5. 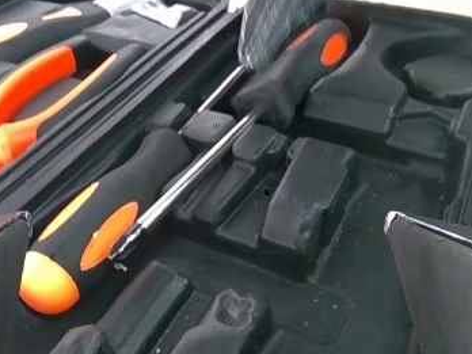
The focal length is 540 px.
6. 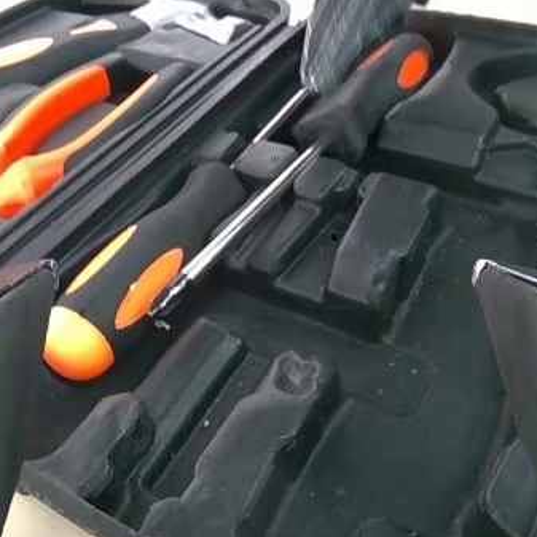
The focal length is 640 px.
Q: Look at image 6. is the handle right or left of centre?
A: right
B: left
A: B
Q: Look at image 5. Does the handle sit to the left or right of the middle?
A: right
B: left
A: B
